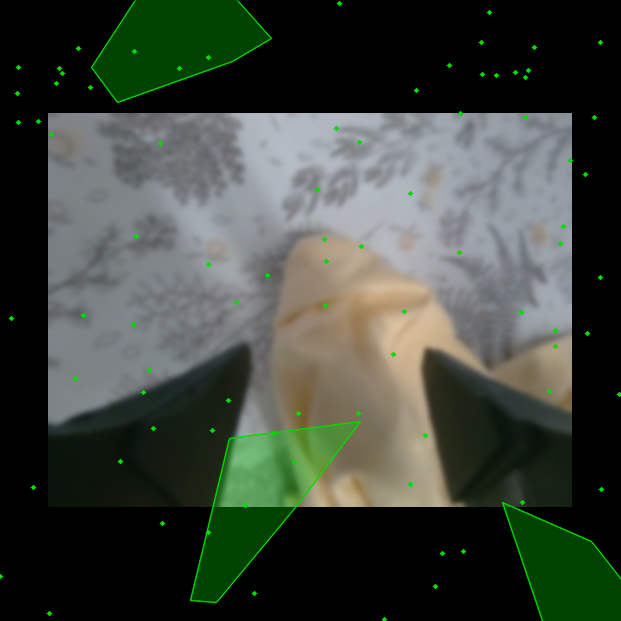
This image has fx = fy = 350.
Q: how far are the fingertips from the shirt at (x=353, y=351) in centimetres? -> 1.5
